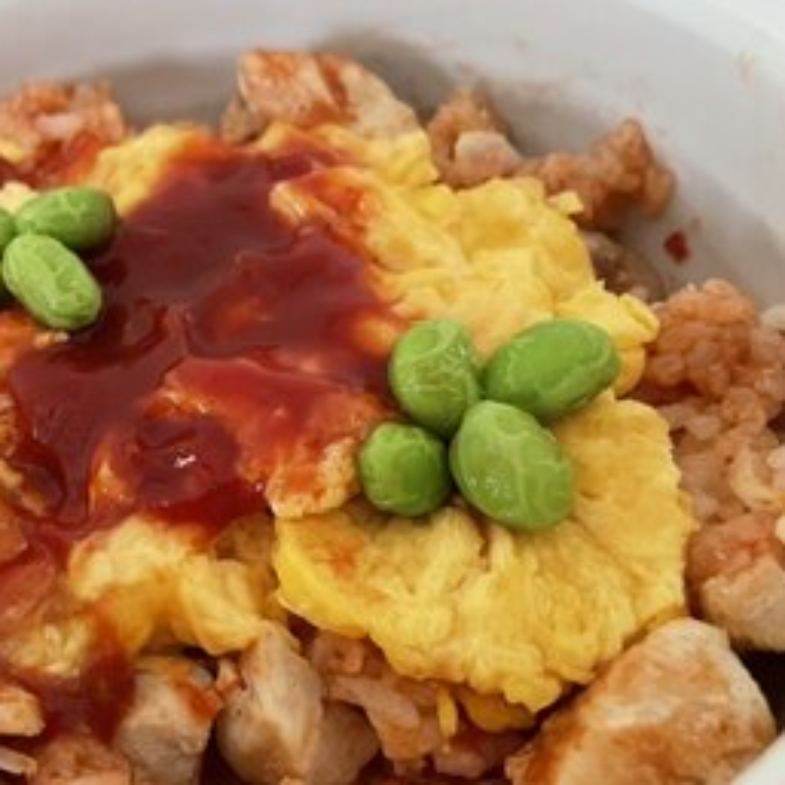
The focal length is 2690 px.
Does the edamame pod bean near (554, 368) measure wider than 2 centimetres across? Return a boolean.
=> False
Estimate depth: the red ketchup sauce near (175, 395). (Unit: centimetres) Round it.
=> Approx. 29 centimetres.
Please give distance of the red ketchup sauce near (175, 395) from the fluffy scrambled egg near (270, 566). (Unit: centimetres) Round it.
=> Approx. 2 centimetres.
